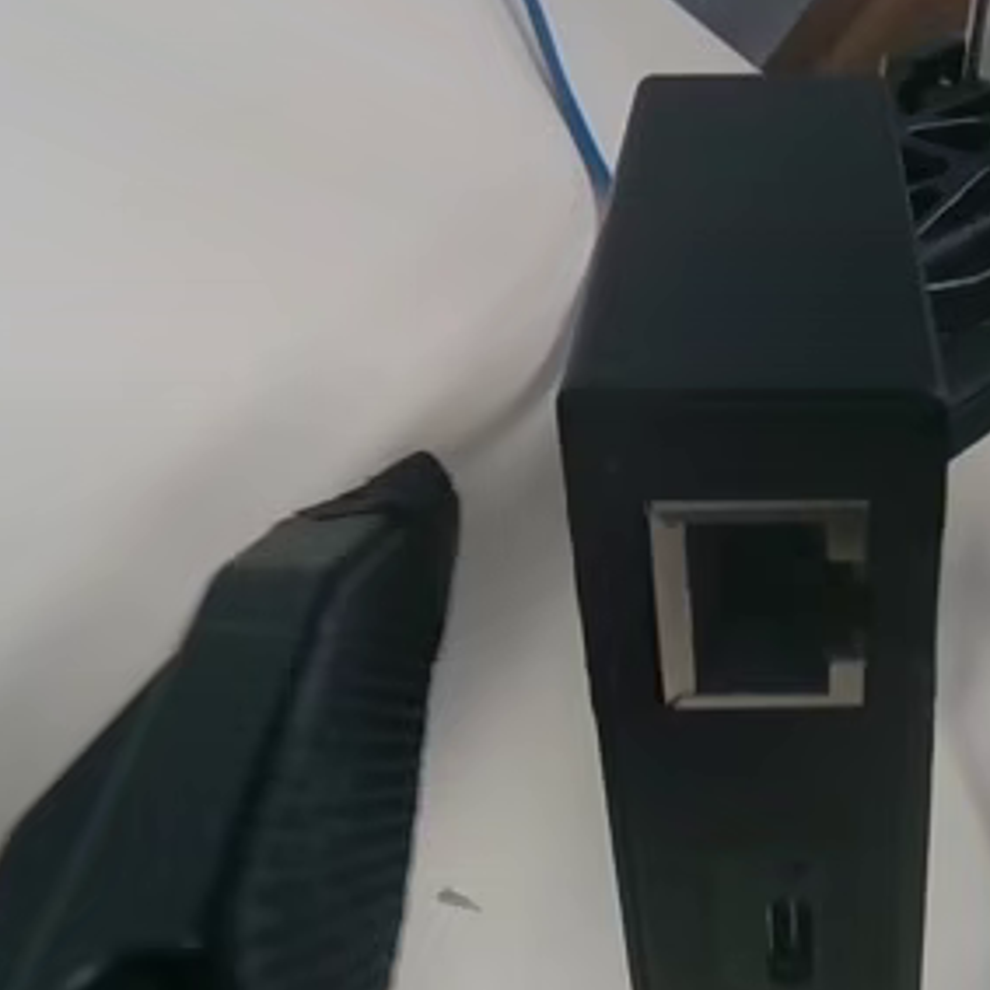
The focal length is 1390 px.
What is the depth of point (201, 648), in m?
0.074
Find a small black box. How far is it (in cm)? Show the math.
Pixel: (746, 407)
Edge pixels: (578, 575), (935, 575)
Size in pixels = 935 - 578 = 357 px
True size ≈ 2.2 cm
Distance from the camera = focal length · true size / size in pixels = 1390 · 2.2 / 357 = 8.6 cm
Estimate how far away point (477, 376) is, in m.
0.313
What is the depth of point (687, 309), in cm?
8.9
